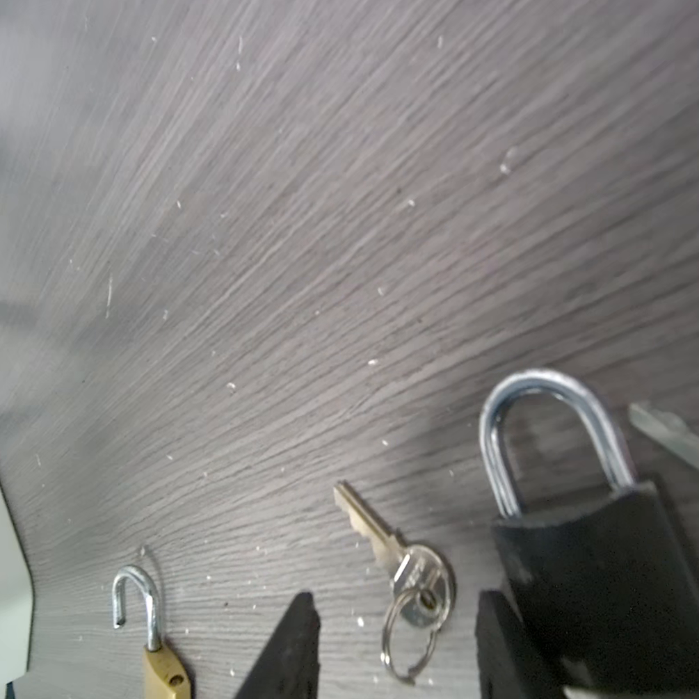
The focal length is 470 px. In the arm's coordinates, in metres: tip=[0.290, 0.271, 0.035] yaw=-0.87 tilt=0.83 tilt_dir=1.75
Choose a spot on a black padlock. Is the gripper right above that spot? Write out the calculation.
Black padlock: pixel (608, 591)
Where the gripper would land: (451, 575)
Offset right in the image ~ 0.038 m
Offset up in the image ~ 0.015 m, after correcting for the viewing angle (in raw pixels, the point is below the landing spot)
Image right, in the arm's axes = (cos(yaw), sin(yaw)) = (cos(-0.87), sin(-0.87)) = (0.645, -0.764)
Image up, in the arm's axes = (-sin(yaw), cos(yaw)) = (0.764, 0.645)
Move = offset right * image right + offset up * image up = 0.038 * (0.645, -0.764) + 0.015 * (0.764, 0.645) = (0.036, -0.019) m
Target = tip + move = (0.290, 0.271) + (0.036, -0.019) = (0.326, 0.252) m
Length of the move = sqrt(0.036**2 + (-0.019)**2) = 0.041 m
Lined up (within 0.02 m)? 0.041 >= 0.02, so no
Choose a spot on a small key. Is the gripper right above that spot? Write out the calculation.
Small key: pixel (397, 549)
Where the gripper would land: (451, 575)
Offset right in the image ~ -0.017 m
Offset up in the image ~ 0.000 m
Image right, in the arm's axes = (cos(yaw), sin(yaw)) = (cos(-0.87), sin(-0.87)) = (0.645, -0.764)
Image up, in the arm's axes = (-sin(yaw), cos(yaw)) = (0.764, 0.645)
Move = offset right * image right + offset up * image up = -0.017 * (0.645, -0.764) + 0.000 * (0.764, 0.645) = (-0.011, 0.013) m
Target = tip + move = (0.290, 0.271) + (-0.011, 0.013) = (0.279, 0.284) m
Length of the move = sqrt((-0.011)**2 + 0.013**2) = 0.017 m
Lined up (within 0.02 m)? 0.017 < 0.02, so yes
